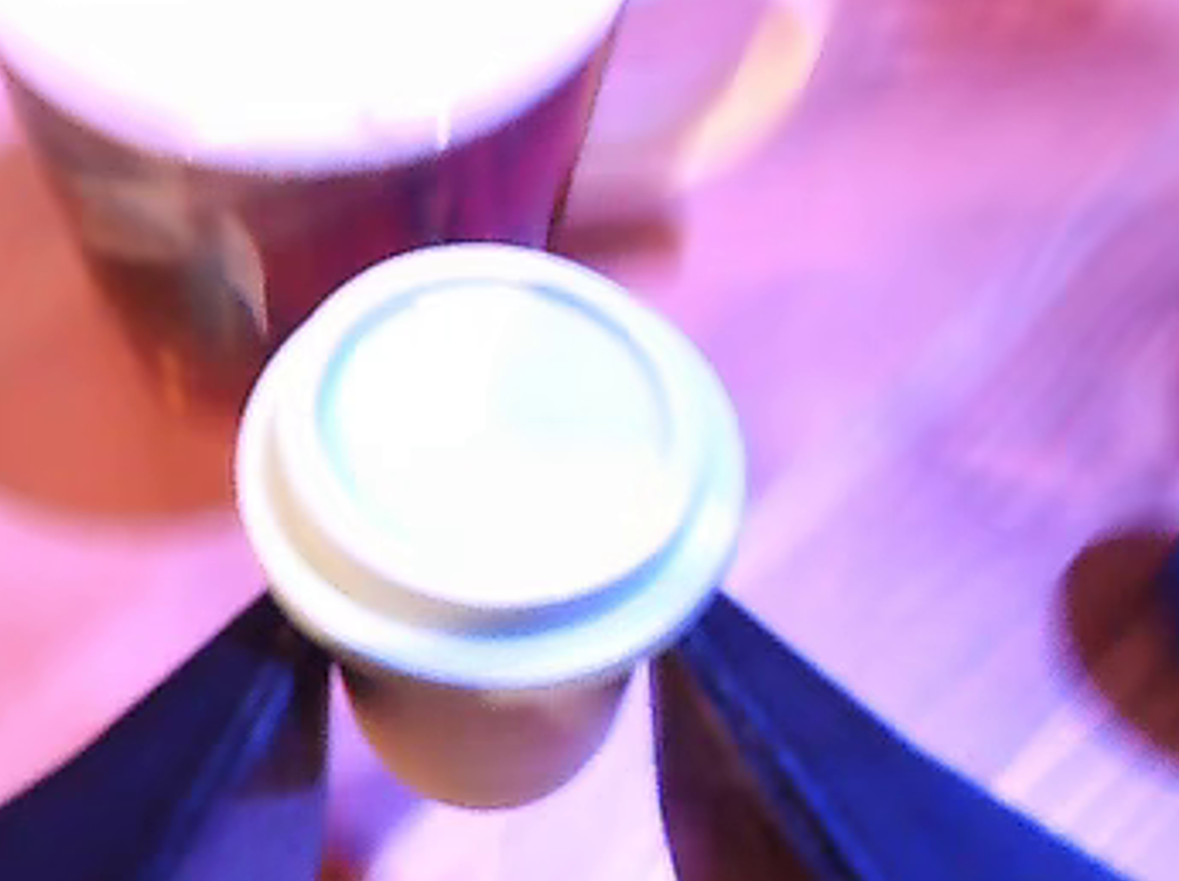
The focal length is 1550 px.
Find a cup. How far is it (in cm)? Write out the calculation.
Position in the image: (490, 459)
Opposite edges: (344, 670), (629, 299)
Size in pixels = sqrt((629 - 344)^2 + (670 - 299)^2) = 468 px
Real size: about 3.1 cm
Distance from the camera = focal length * real size / size in pixels = 1550 * 3.1 / 468 = 10.3 cm
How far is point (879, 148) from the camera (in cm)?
25.9
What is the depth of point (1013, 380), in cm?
23.6
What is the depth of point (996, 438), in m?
0.230
